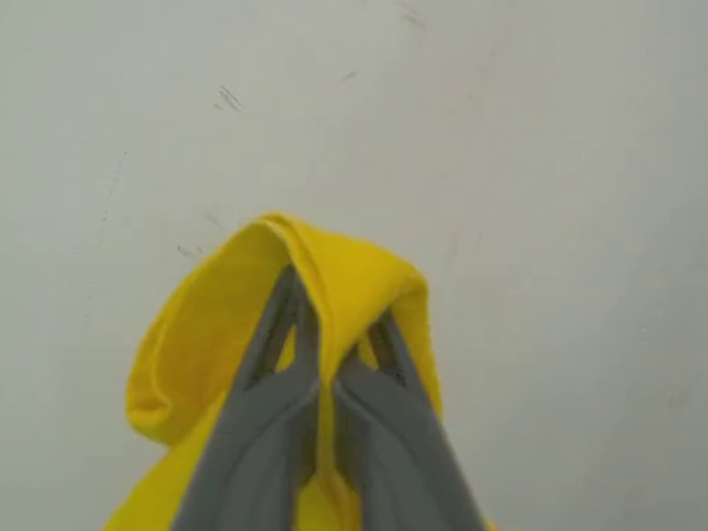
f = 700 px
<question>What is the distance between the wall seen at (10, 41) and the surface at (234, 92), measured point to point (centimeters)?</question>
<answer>10.8 cm</answer>
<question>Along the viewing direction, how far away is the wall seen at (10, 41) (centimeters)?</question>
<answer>31.5 cm</answer>
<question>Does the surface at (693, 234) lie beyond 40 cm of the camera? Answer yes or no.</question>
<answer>yes</answer>
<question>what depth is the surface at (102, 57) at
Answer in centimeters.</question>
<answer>32.9 cm</answer>
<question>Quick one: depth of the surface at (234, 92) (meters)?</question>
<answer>0.352 m</answer>
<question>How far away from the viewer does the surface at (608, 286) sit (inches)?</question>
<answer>18.8 in</answer>
